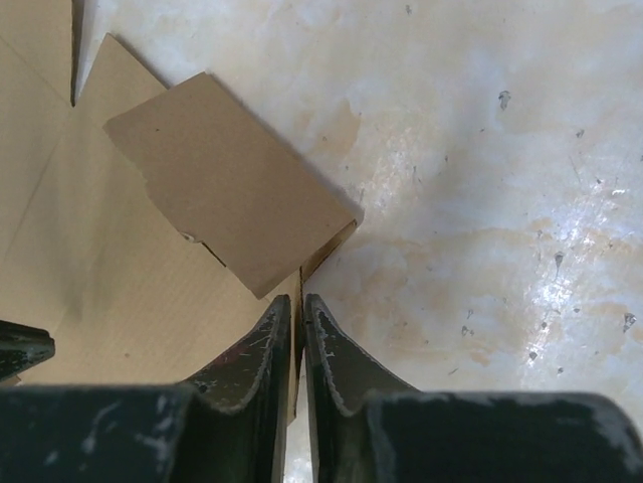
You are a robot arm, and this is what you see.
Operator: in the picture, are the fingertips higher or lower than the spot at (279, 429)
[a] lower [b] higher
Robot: [b] higher
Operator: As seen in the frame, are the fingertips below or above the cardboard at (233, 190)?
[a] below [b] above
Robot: [a] below
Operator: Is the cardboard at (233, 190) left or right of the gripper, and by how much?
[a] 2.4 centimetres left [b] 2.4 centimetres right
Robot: [a] 2.4 centimetres left
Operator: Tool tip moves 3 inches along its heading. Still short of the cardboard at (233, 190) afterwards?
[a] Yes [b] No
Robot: [b] No
